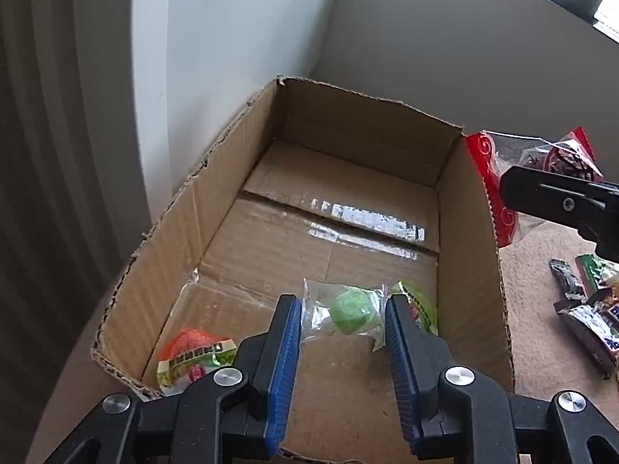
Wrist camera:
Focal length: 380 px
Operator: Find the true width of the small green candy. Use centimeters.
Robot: 1.5 centimetres
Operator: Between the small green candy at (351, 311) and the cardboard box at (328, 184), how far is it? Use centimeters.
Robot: 18.2 centimetres
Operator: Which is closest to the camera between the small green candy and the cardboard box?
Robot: The small green candy
